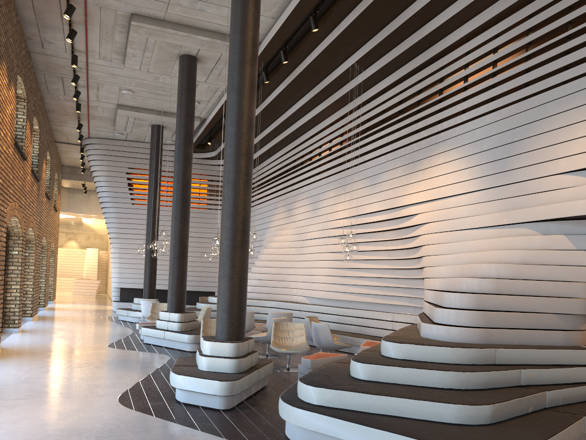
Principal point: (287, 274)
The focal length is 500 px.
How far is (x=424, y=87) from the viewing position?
8620 millimetres

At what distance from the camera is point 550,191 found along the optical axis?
240 inches

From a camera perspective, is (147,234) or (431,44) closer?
(431,44)

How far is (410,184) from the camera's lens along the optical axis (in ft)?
28.6

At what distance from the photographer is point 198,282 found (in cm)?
1862

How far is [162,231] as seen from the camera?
1182 cm

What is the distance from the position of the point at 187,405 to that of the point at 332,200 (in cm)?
690

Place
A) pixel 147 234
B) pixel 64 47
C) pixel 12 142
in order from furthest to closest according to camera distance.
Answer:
pixel 147 234 → pixel 64 47 → pixel 12 142

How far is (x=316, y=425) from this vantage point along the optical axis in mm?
4326

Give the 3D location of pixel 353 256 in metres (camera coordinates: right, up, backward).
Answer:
(1.44, 0.39, -10.90)

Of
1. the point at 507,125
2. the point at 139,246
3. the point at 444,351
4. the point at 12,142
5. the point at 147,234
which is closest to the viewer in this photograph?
the point at 444,351

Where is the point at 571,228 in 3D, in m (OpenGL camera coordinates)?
(3.29, 0.53, -5.84)

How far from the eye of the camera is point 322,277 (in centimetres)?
1195

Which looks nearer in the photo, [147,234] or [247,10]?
[247,10]

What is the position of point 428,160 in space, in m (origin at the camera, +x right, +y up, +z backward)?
(2.31, 1.87, -8.25)

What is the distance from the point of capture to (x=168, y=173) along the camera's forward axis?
18395mm

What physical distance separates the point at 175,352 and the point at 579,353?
6.89 meters

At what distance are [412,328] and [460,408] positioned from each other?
108 inches

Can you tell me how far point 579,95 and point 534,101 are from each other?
650 mm

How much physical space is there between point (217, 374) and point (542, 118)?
4.99m

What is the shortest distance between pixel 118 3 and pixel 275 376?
6919 mm

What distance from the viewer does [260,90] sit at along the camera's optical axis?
1203 centimetres
